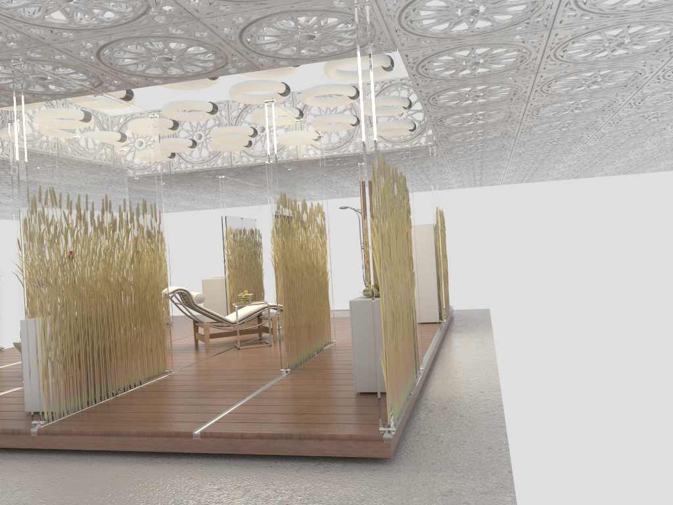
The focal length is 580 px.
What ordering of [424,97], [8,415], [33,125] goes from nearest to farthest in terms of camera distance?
[33,125] → [8,415] → [424,97]

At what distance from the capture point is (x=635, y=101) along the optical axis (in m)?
7.31

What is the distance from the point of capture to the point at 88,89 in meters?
4.81

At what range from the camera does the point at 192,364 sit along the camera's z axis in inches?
250

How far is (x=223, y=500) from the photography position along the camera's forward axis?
3.07 meters

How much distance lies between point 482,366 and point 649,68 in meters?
3.48

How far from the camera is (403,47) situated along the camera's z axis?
487 centimetres

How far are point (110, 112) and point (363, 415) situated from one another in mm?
3370

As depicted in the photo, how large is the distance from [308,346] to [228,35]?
10.4 ft

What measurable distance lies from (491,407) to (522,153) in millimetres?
7466

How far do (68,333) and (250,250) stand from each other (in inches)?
271

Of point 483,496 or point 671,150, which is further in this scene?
point 671,150

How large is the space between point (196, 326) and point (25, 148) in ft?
13.5

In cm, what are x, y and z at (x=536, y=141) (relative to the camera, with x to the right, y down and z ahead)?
(335, -186, 977)

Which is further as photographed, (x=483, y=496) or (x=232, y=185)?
(x=232, y=185)

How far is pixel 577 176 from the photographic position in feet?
50.8

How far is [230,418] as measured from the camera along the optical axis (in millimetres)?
4052

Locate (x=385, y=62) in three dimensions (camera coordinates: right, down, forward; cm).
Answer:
(34, -131, 402)

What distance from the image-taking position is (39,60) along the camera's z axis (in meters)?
4.69

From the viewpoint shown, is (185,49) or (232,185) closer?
(185,49)

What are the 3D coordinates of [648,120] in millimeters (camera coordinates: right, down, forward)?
(4587, -1938, 8573)

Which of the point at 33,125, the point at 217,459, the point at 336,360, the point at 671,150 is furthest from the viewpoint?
the point at 671,150

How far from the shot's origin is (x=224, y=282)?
1051 cm
